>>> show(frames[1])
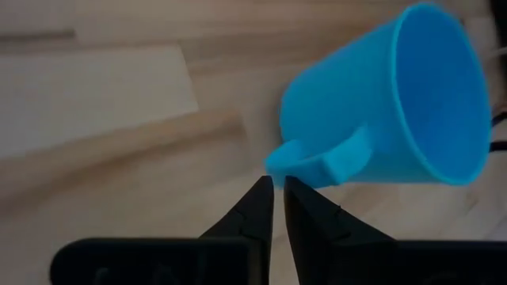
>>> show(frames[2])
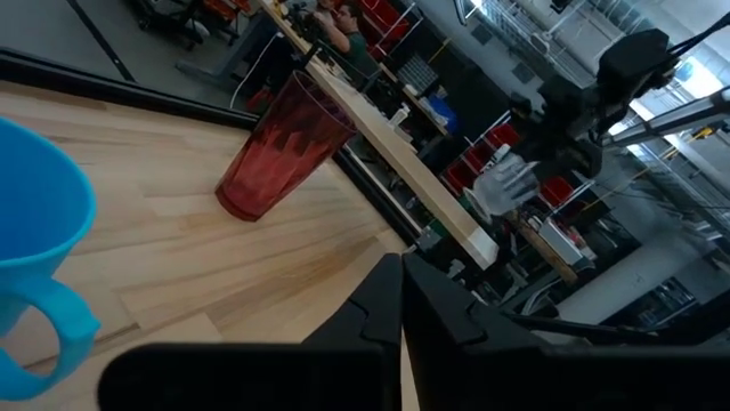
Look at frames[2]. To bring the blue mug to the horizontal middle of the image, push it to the right.
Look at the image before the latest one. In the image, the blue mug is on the right.
